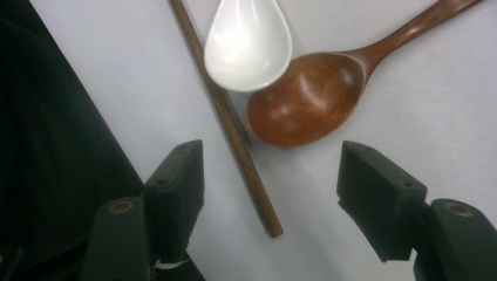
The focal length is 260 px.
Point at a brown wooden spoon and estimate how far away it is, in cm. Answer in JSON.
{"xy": [304, 105], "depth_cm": 11.7}
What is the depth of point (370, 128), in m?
0.139
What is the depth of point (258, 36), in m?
0.125
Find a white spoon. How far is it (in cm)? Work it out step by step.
Location: (247, 55)
Endpoints: (205, 46), (291, 46)
Span in pixels = 291 − 205 = 86 px
True span ≈ 4.2 cm
Depth = focal length × true span ÷ span in pixels = 260 × 4.2 ÷ 86 = 12.7 cm
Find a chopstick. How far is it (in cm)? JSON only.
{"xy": [274, 231], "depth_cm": 13.1}
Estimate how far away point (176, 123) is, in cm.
13.5
